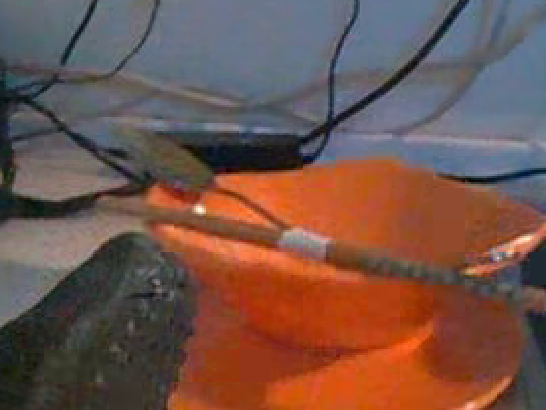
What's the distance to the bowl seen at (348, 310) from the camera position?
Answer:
Its depth is about 34.9 cm.
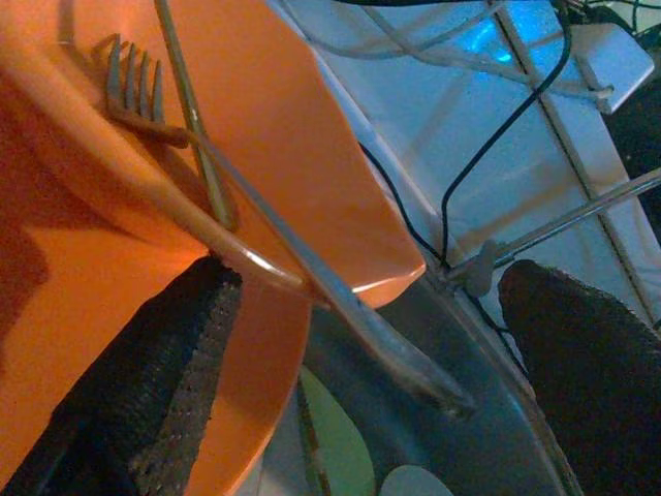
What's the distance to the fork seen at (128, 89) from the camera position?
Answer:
Its depth is about 15.8 cm.
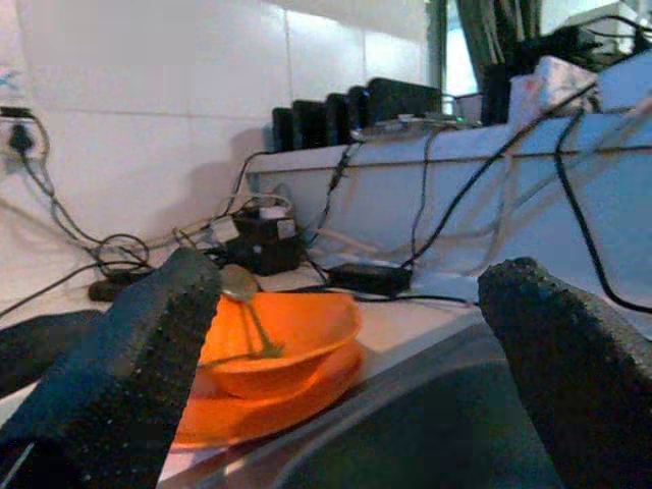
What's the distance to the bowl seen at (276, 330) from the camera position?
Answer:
Its depth is about 44.0 cm.
